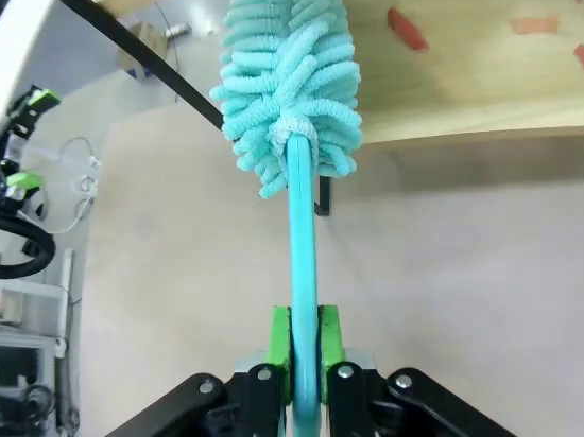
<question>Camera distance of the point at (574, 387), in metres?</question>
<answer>0.289 metres</answer>
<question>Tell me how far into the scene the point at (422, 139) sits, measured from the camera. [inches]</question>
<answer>10.2 inches</answer>
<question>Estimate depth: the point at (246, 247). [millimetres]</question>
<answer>464 millimetres</answer>
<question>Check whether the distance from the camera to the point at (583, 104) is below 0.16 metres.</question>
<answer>Nope</answer>
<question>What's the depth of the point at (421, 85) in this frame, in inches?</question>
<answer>10.4 inches</answer>
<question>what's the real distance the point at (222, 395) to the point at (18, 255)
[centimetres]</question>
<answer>263.6 centimetres</answer>
